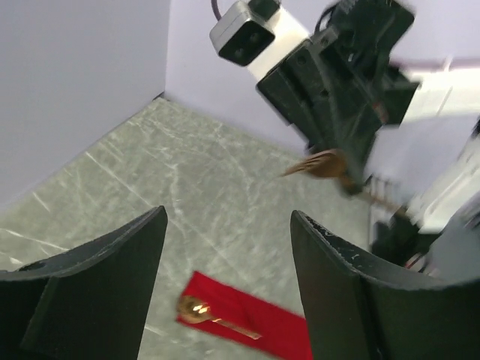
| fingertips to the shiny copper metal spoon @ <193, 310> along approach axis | 0.059 metres |
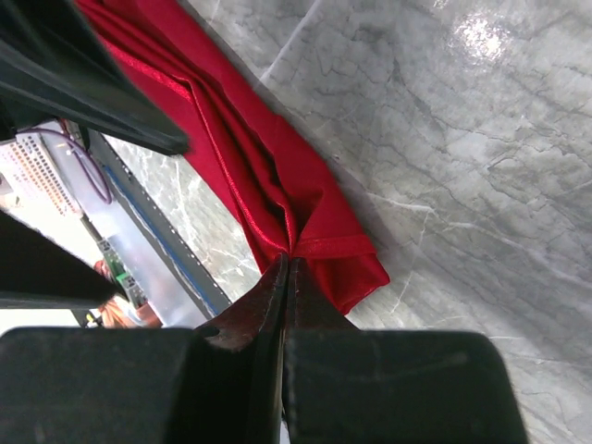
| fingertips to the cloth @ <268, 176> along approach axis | 0.045 metres |
